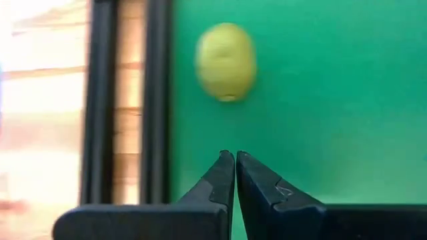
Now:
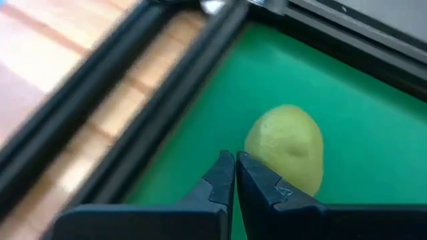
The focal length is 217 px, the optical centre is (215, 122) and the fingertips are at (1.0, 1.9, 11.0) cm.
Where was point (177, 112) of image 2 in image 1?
[166, 69]
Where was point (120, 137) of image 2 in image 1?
[144, 106]
